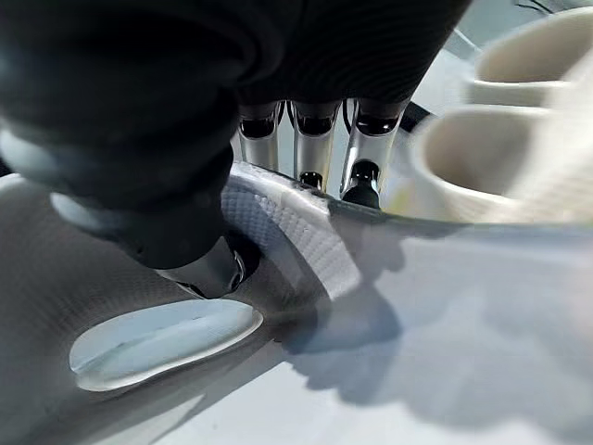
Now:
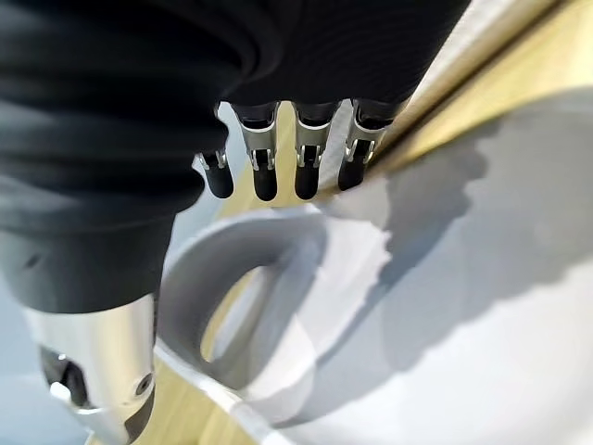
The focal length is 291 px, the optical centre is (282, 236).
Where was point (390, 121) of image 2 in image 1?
on the gripper
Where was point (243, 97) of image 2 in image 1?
on the gripper
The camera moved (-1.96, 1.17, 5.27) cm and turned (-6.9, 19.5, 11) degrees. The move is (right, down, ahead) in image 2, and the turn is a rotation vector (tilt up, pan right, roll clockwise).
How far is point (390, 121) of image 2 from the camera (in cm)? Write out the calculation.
Match in image 1: it moves with the camera, so can't triangulate
Depth by eye: about 11.5 cm
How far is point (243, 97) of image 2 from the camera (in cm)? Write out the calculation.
Match in image 1: it moves with the camera, so can't triangulate
Depth by eye: about 7.8 cm
